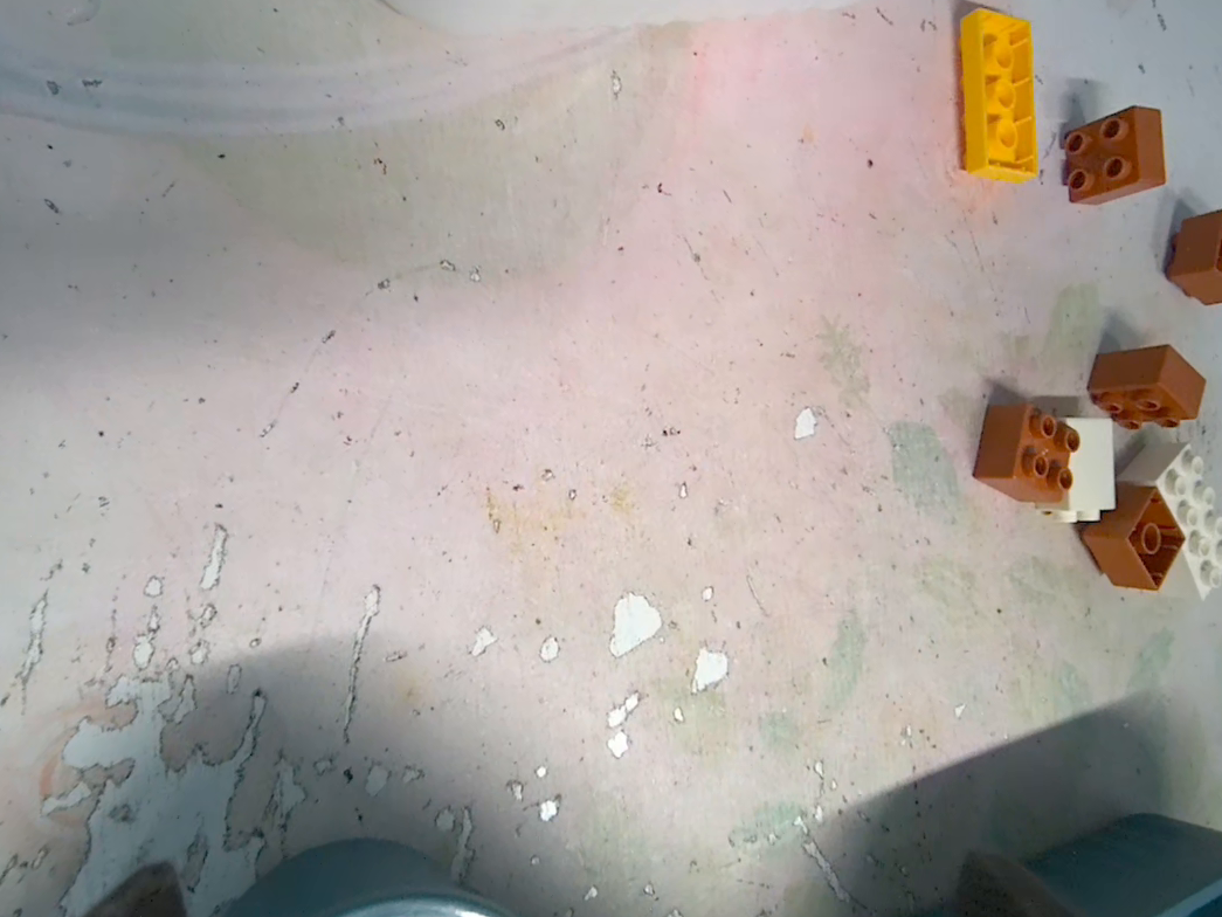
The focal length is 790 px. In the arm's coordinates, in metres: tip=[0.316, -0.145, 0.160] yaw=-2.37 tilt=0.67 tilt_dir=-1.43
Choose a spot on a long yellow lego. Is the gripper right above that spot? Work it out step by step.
Long yellow lego: at (995, 90)
Going straight down, the gripper lands at: (338, 656)
Error right in the image ~ 0.269 m
Error up in the image ~ 0.203 m
Image right, in the arm's axes = (cos(yaw), sin(yaw)) = (cos(-2.37), sin(-2.37)) = (-0.717, -0.697)
Image up, in the arm's axes = (-sin(yaw), cos(yaw)) = (0.697, -0.717)
Move = error right * image right + error up * image up = 0.269 * (-0.717, -0.697) + 0.203 * (0.697, -0.717) = (-0.051, -0.333) m
Target = tip + move = (0.316, -0.145) + (-0.051, -0.333) = (0.265, -0.478) m
Distance to move = sqrt((-0.051)**2 + (-0.333)**2) = 0.337 m
Lined up (within 0.02 m)? 0.337 >= 0.02, so no
